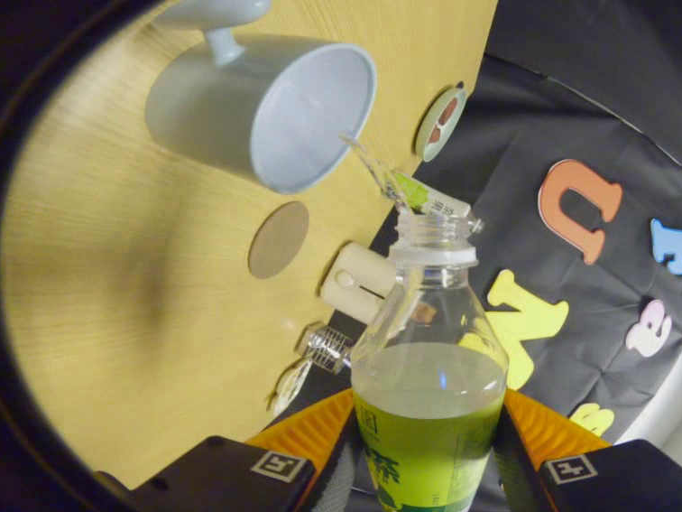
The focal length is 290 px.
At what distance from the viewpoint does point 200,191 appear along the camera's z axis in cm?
21.4

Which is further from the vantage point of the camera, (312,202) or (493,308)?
(493,308)

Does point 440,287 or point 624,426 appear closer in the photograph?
point 440,287

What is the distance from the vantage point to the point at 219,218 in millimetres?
259

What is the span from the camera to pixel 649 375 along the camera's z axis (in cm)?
54.8

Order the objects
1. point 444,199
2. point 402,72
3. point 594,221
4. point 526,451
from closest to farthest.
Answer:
point 526,451, point 402,72, point 444,199, point 594,221

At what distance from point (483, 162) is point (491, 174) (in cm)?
4.4

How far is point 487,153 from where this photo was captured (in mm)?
680

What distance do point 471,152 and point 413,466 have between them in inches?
31.77

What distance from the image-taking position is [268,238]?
13.82 inches

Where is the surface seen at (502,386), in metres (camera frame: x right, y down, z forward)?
(0.058, 0.058, 0.087)

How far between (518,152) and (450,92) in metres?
0.32

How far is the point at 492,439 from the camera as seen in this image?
0.287 feet

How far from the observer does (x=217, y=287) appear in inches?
12.35

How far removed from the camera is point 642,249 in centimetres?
56.3

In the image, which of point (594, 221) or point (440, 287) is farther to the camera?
point (594, 221)

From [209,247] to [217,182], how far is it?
0.246 feet

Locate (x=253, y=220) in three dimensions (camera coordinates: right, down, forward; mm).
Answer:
(-101, -45, 317)

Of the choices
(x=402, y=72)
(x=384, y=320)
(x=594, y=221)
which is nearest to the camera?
(x=384, y=320)

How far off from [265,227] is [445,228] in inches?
10.51

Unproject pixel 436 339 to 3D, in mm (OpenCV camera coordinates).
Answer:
(32, 34, 93)

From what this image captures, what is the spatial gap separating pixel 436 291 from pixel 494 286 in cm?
72.4

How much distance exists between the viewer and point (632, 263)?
22.83 inches
